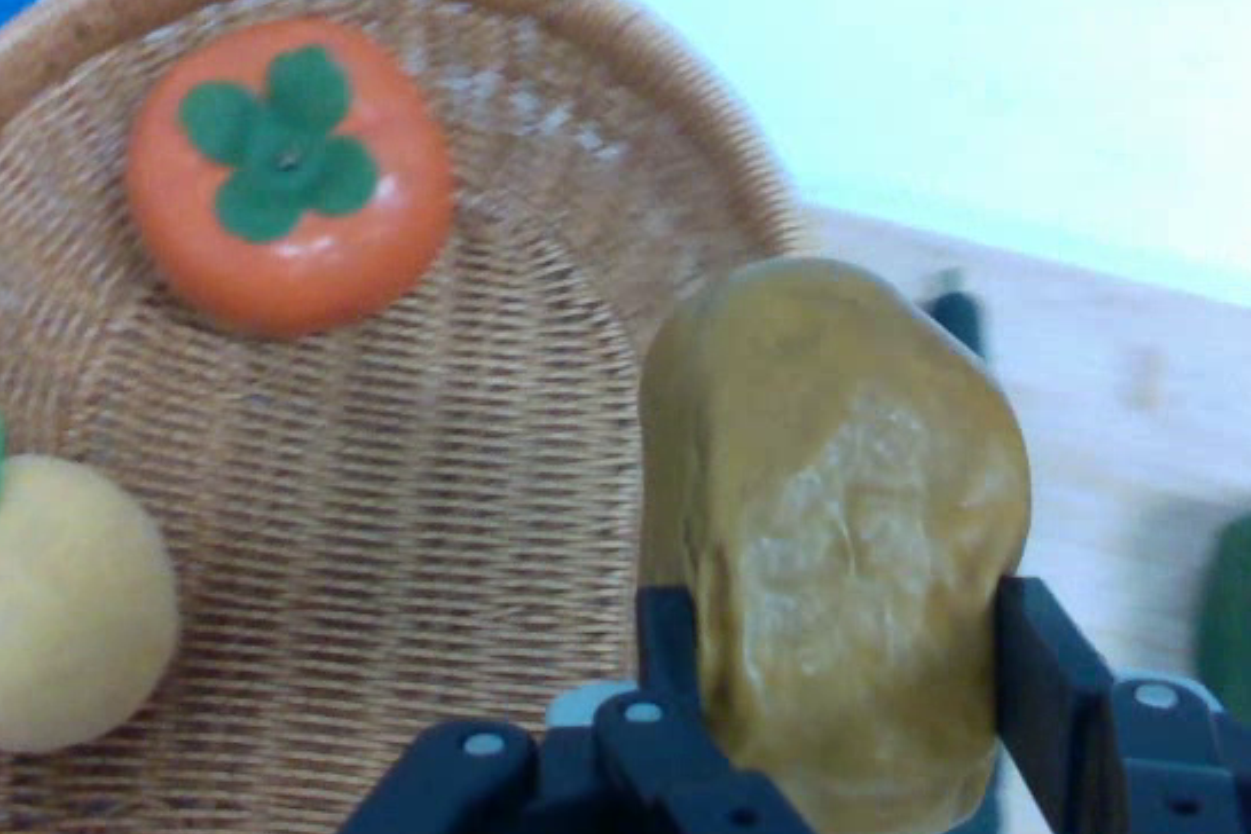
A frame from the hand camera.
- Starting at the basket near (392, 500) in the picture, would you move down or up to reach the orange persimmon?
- Up.
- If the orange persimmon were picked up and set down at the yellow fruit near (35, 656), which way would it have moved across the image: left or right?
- Left.
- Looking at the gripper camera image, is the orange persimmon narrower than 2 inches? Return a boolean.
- False
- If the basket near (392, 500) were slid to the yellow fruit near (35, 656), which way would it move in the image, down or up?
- Down.
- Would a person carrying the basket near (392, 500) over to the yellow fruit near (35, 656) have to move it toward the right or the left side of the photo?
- Left.
